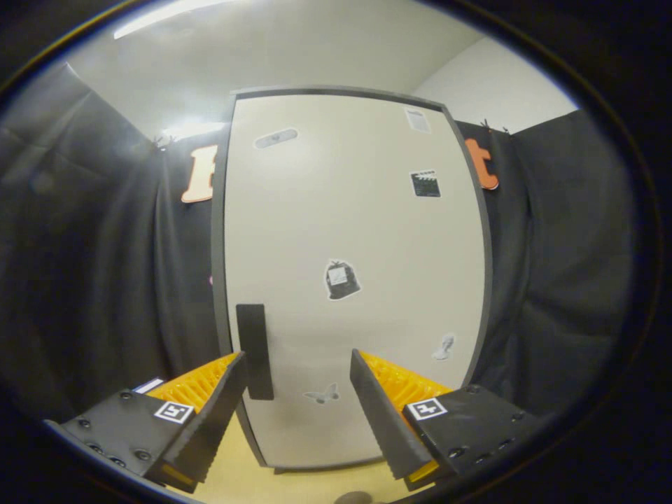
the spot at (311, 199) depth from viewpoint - 26.7 cm.
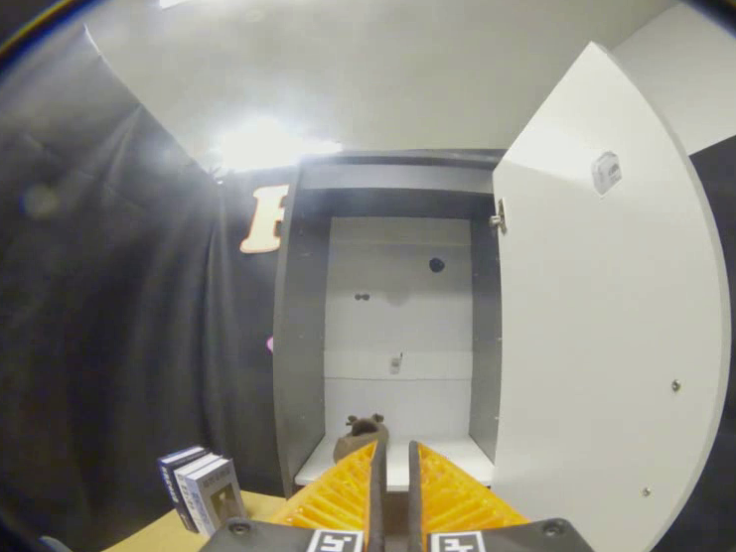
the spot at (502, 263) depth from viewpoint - 48.5 cm.
